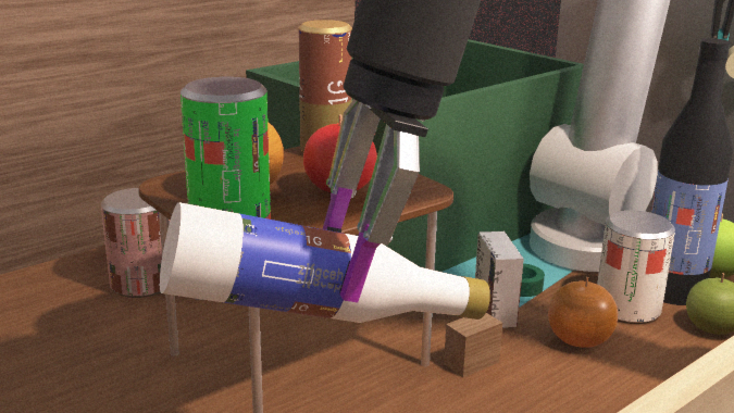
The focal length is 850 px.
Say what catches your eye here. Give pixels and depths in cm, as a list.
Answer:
- can (322, 74): 83.6 cm
- block (472, 345): 83.0 cm
- box (500, 275): 90.0 cm

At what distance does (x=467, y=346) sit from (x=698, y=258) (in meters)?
0.319

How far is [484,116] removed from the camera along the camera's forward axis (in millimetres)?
1018

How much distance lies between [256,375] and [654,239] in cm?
44.9

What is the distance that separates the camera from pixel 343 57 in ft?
2.745

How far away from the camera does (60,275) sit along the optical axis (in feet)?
3.379

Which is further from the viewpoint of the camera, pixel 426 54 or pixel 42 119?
pixel 42 119

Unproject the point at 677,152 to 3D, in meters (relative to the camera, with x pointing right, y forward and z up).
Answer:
(0.341, 0.925, 0.059)

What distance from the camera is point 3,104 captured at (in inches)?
48.68

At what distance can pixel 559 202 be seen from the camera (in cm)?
107.0

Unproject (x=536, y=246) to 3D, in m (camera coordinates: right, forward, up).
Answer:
(0.219, 1.090, -0.051)

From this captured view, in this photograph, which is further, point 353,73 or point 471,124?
point 471,124

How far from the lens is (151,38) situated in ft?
4.439

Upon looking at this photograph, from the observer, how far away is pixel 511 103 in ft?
3.436

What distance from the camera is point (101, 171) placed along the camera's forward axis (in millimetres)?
1367

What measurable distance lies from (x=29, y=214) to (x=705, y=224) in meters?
0.968

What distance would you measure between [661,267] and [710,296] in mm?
57

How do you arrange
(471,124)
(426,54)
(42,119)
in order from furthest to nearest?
(42,119) → (471,124) → (426,54)
